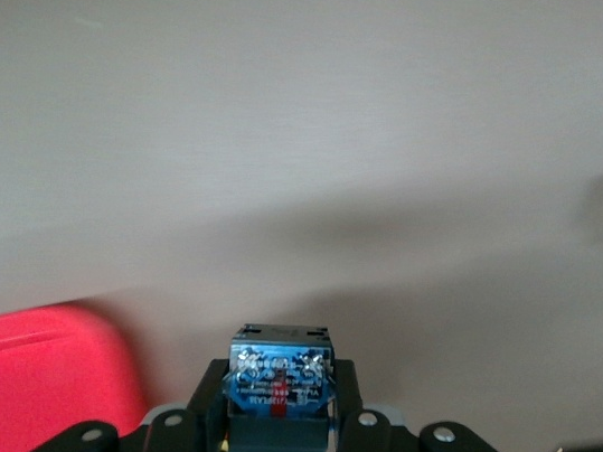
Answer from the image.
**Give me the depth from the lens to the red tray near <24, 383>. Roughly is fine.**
26 cm.

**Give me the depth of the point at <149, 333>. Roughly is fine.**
25 cm.

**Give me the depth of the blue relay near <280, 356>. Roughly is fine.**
14 cm.

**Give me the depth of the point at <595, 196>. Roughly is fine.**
23 cm.

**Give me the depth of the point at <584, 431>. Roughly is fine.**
25 cm.

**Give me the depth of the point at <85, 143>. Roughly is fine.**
25 cm.

